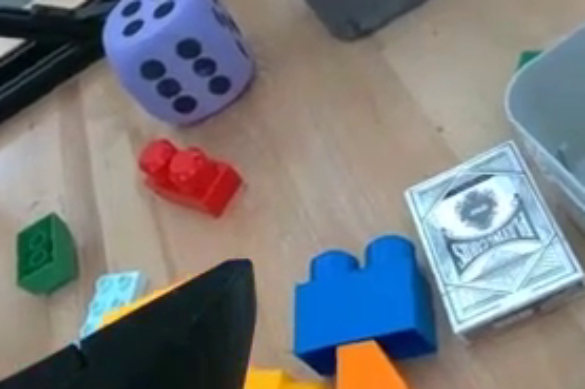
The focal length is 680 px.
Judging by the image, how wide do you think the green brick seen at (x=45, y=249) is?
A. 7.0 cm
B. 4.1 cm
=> B
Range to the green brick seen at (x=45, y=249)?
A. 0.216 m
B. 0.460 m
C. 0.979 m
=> B
